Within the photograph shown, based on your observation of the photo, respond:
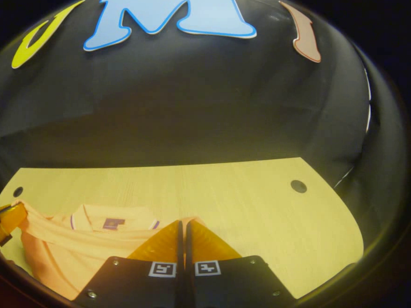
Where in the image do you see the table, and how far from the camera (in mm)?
(248, 207), 288 mm

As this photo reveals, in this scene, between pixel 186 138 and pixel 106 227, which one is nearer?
pixel 106 227

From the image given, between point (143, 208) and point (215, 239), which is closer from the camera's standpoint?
point (215, 239)

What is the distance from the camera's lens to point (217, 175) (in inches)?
14.81

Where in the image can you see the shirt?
[70, 254]

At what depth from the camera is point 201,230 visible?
0.114m

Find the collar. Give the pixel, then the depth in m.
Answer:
(108, 219), 0.205 m

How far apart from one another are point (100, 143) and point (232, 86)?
0.339m

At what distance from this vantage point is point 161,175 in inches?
13.87

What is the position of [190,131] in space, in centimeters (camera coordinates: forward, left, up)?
(33.9, 3.4, 5.9)

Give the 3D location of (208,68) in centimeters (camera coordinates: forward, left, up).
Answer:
(25.7, -1.4, 19.5)

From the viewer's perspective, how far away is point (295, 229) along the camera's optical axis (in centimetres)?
23.2

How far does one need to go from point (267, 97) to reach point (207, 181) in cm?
28.0

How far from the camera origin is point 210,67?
25.5cm

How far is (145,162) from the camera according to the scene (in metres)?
0.364

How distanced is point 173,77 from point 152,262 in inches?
12.31

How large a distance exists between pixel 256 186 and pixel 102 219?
348 millimetres

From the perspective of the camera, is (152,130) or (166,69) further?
(152,130)

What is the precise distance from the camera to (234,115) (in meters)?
0.340

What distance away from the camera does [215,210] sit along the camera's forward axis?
0.905 ft
